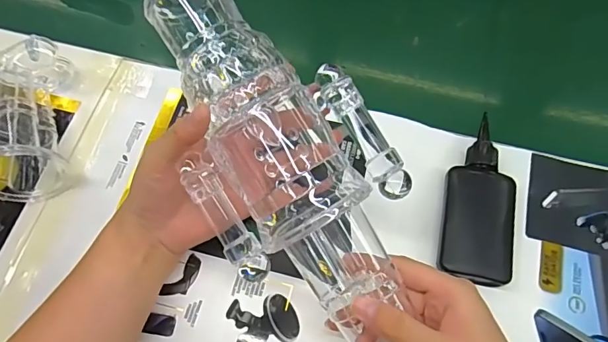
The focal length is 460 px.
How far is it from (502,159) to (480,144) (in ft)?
0.07

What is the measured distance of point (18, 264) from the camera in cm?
37.0

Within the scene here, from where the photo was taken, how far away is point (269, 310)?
354 mm

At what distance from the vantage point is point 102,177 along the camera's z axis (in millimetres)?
398

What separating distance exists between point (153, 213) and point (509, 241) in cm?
27.1

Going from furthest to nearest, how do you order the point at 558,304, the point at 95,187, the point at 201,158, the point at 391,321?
the point at 95,187 > the point at 558,304 > the point at 201,158 > the point at 391,321

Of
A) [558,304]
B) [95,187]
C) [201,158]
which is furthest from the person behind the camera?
[95,187]

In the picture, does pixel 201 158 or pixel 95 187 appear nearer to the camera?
pixel 201 158

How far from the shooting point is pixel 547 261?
14.54 inches

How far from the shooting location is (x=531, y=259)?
0.37 m

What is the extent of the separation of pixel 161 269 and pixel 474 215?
24.7 cm

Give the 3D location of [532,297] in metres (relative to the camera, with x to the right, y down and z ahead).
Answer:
(0.178, 0.098, 0.357)

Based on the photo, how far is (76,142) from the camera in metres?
0.41

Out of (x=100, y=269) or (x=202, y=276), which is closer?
(x=100, y=269)

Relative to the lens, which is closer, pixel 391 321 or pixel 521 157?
pixel 391 321

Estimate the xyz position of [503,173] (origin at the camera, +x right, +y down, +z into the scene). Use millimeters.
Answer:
(166, 2, 382)

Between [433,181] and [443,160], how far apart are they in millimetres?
24

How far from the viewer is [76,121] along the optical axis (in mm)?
420

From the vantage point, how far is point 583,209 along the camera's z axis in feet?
1.27

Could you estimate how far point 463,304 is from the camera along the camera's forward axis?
27.7 cm

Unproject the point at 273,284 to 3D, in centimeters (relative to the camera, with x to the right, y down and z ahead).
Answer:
(-2.4, 9.0, 36.3)

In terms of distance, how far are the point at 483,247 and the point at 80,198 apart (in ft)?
1.09

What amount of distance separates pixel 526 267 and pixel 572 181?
94mm
